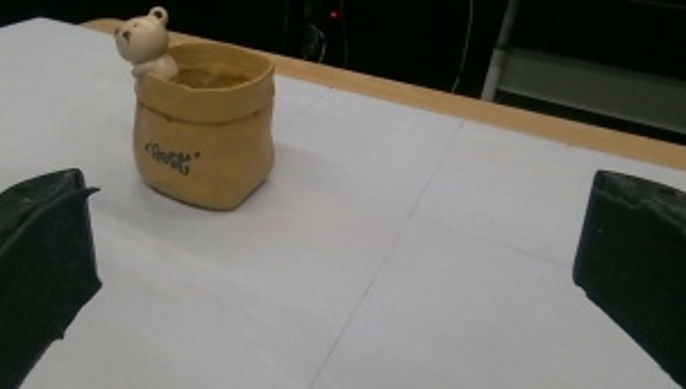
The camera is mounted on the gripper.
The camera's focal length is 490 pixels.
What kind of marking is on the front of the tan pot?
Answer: It has dark, stylized lettering on its front.
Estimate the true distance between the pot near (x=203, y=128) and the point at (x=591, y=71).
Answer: about 158.0 cm
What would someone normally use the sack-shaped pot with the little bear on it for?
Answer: It would normally be used to hold a small plant or little items.
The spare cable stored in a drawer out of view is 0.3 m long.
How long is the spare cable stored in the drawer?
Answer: The spare cable is 0.3 m long.
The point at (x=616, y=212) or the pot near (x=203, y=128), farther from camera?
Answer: the pot near (x=203, y=128)
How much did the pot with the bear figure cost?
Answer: Can't tell from the photo.
